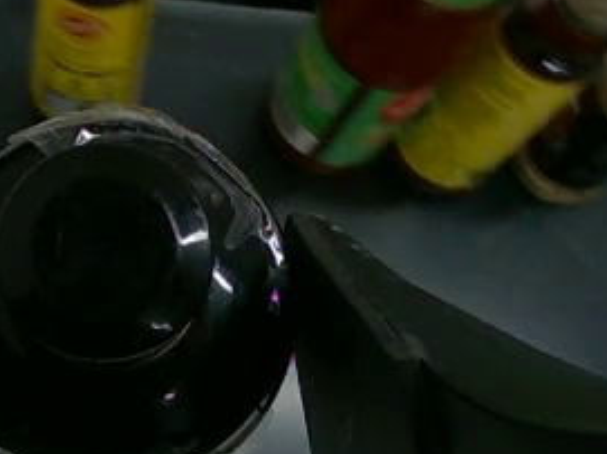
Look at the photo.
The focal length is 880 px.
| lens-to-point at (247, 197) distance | 13.4 centimeters |
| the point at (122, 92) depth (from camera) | 31.8 centimeters |
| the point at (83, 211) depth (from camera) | 11.5 centimeters |
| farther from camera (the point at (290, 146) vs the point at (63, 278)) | The point at (290, 146) |
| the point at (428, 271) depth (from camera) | 37.9 centimeters |
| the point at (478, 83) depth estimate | 31.7 centimeters |
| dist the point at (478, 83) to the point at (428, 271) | 9.3 centimeters |
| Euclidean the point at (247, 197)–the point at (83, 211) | 2.8 centimeters |
